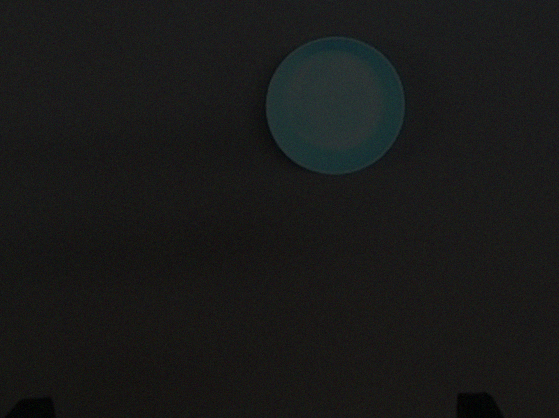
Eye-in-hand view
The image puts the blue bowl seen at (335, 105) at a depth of 0.616 metres.
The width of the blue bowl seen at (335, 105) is 0.124 metres.
